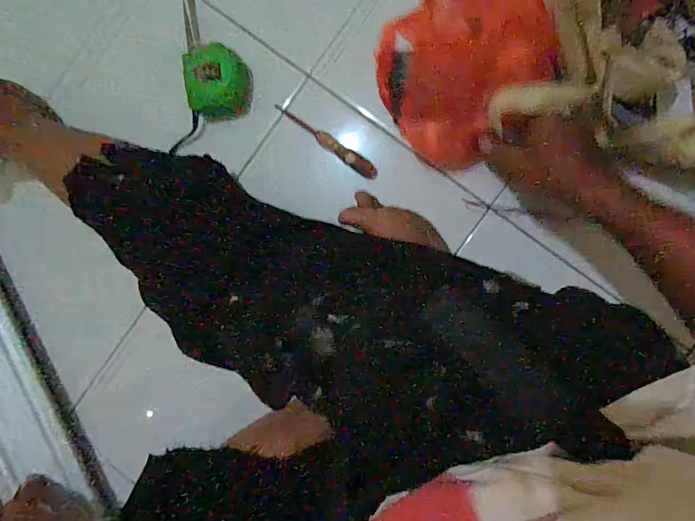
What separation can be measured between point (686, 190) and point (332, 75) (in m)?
0.447

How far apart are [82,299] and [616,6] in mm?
853

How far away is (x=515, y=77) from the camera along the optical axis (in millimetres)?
453

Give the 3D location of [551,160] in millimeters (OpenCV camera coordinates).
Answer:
(242, -119, 467)

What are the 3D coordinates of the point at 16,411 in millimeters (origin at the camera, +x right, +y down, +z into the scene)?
(-427, 197, 610)

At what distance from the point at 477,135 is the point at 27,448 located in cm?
71.1

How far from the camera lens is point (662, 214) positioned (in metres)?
0.412

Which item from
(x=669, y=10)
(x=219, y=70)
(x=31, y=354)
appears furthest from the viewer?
(x=31, y=354)

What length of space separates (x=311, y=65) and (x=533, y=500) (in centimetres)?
55.0

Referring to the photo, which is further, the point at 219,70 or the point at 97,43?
the point at 97,43

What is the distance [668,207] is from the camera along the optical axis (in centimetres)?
40.8

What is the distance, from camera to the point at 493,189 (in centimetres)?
51.2

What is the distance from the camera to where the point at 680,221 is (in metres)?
0.401

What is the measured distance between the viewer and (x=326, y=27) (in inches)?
22.15

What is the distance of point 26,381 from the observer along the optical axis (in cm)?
62.5

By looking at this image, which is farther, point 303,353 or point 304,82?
point 304,82

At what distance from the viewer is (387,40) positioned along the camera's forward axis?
1.565 feet

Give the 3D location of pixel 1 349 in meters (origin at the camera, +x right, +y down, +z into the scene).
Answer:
(-0.448, 0.116, 0.614)

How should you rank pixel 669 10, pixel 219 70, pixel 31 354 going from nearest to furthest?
pixel 669 10
pixel 219 70
pixel 31 354

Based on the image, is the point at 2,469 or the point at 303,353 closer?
the point at 303,353

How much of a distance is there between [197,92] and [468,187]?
1.224 feet

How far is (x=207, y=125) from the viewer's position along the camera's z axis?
1.926 ft

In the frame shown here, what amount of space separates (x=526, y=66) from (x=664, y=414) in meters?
0.371
